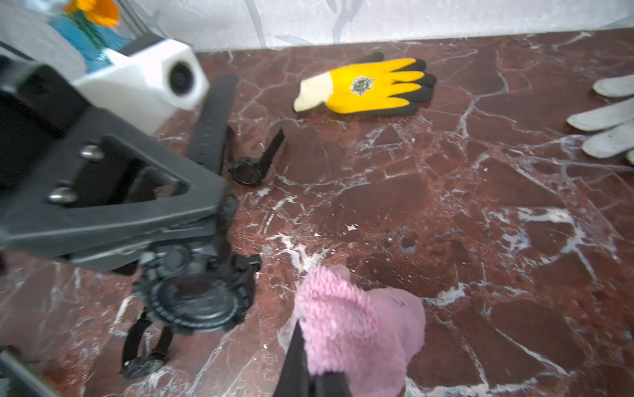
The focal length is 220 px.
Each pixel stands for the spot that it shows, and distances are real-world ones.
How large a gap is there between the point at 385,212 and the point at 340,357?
263mm

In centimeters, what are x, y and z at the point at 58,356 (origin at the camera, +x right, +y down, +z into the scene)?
(-37.4, 21.6, 33.1)

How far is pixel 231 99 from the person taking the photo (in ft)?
0.49

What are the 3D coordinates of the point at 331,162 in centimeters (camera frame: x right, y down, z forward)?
(3.5, -5.8, 36.8)

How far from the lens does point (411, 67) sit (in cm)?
38.4

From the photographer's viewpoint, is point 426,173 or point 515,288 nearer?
point 515,288

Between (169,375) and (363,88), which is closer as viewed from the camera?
(169,375)

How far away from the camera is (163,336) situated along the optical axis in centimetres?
28.3

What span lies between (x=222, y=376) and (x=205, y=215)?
0.857 feet

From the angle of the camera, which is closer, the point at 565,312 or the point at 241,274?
the point at 241,274

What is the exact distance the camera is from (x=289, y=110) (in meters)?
0.45

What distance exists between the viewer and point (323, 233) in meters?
0.32

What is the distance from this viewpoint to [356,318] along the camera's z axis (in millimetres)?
77

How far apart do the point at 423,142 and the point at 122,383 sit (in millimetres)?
524

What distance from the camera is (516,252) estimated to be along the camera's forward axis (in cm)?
25.4

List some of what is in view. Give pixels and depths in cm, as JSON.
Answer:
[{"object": "pink fluffy cloth", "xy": [356, 323], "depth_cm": 7.6}]

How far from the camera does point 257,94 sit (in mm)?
493

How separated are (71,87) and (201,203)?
0.08 meters
